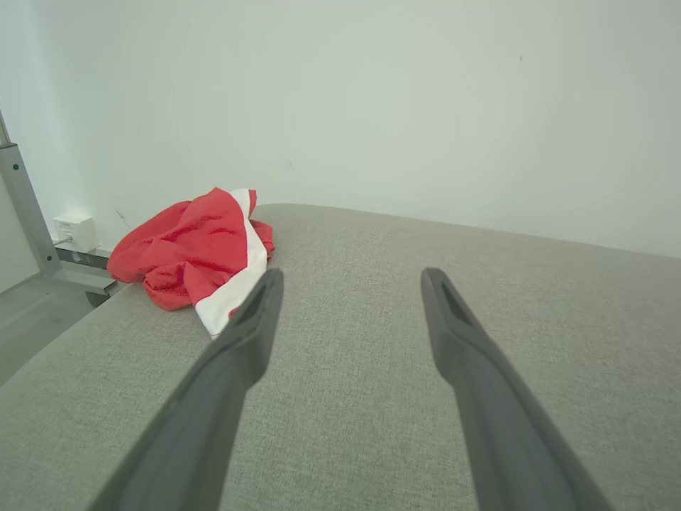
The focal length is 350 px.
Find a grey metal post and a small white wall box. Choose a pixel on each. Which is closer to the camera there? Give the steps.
Grey metal post: at (25, 205), depth ≈ 71.2 cm
Small white wall box: at (74, 228), depth ≈ 84.3 cm
Compare the depths: 71.2 < 84.3
Closer: grey metal post
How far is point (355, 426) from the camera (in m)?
0.227
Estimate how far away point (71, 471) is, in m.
0.201
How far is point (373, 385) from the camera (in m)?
0.251
